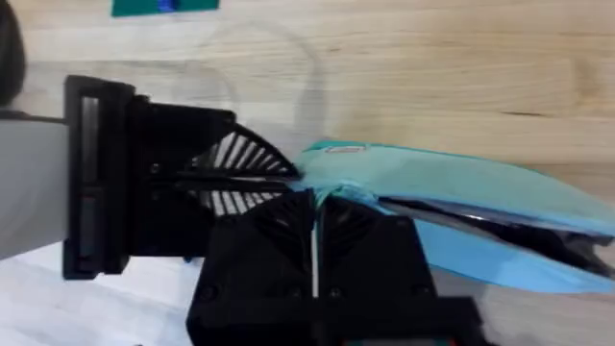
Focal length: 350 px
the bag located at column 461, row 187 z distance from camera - 22 cm
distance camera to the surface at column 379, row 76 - 33 cm
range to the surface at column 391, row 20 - 33 cm
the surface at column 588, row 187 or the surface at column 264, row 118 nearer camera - The surface at column 588, row 187
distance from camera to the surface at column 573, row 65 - 28 cm
